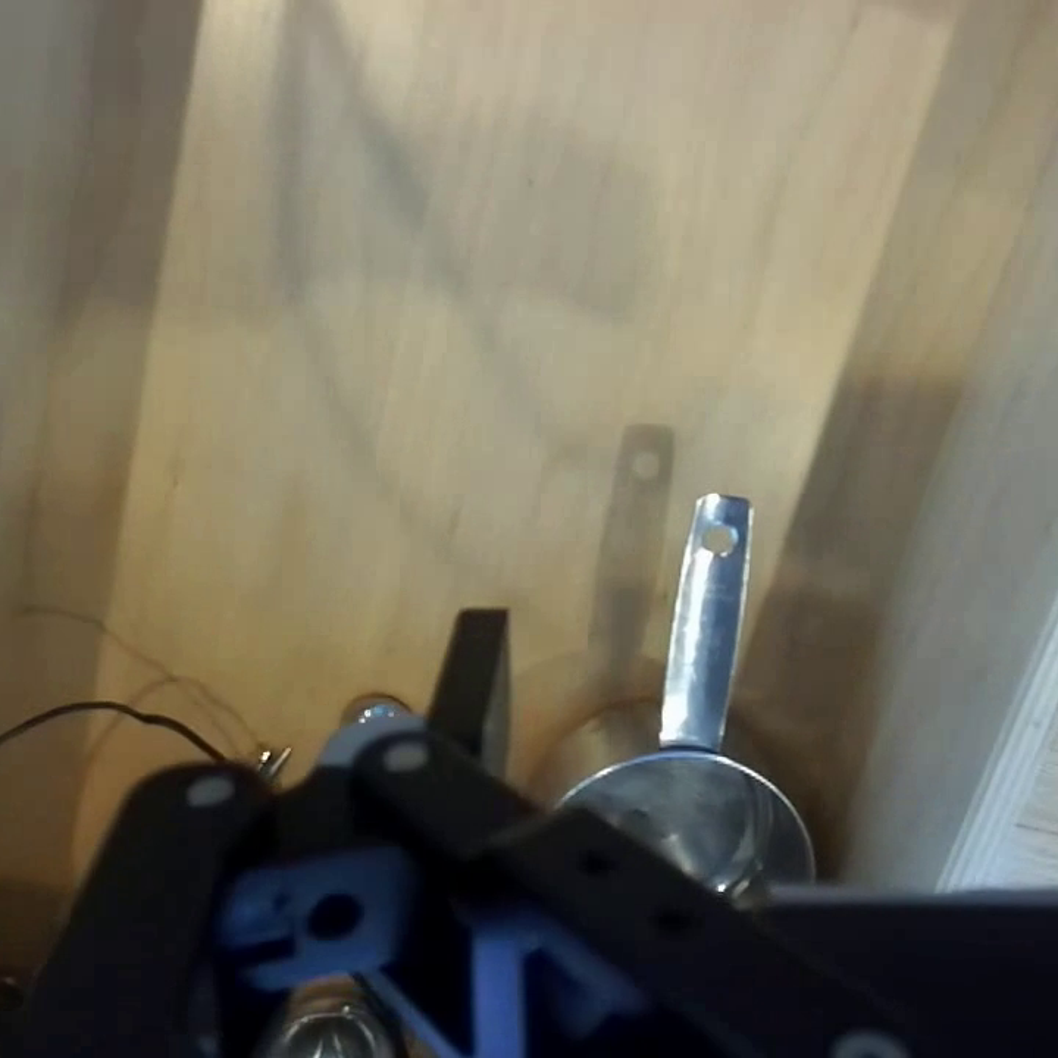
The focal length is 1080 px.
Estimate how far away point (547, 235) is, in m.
0.288
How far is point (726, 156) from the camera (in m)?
0.283
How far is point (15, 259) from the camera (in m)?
0.250
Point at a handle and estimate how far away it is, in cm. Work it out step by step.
Location: (714, 570)
Endpoints: (689, 745), (725, 496)
Size in the image = sqrt((725 - 689)^2 + (745 - 496)^2) = 252 px
Actual size ≈ 6.5 cm
Distance = focal length * actual size / size in the image = 1080 * 6.5 / 252 = 27.9 cm
